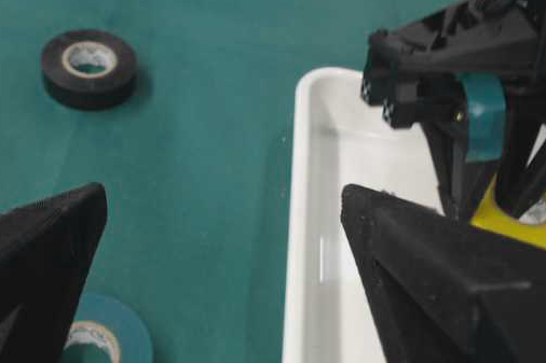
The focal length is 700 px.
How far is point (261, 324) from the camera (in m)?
0.39
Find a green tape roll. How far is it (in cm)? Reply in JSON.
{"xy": [107, 325], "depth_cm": 36.1}
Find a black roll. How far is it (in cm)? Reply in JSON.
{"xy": [87, 65], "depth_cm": 49.7}
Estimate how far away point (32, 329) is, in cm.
12.4
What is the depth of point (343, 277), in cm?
42.2
